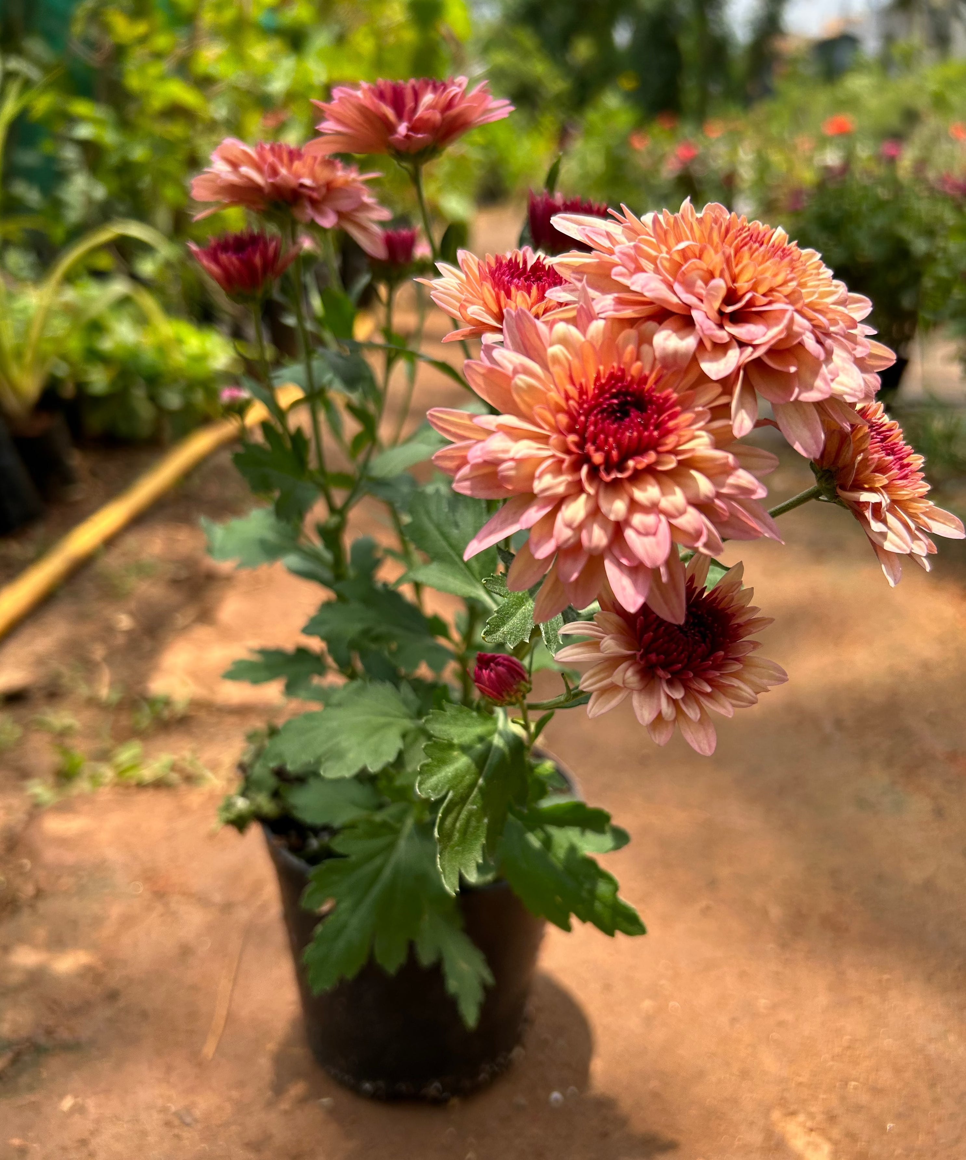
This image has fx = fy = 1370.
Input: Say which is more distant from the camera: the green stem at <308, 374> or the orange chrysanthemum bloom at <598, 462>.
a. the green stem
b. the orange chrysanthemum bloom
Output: a.
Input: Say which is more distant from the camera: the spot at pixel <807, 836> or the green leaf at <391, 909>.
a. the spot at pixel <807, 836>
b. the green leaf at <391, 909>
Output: a.
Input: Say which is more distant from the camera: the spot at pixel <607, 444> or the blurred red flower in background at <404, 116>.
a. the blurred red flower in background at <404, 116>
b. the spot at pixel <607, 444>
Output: a.
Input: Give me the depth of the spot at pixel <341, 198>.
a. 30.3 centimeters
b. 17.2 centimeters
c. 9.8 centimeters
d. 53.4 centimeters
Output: d.
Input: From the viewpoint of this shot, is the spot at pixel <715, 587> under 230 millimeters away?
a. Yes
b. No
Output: b.
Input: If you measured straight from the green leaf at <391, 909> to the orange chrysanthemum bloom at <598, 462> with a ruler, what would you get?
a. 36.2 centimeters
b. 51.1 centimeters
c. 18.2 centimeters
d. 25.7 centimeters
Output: d.
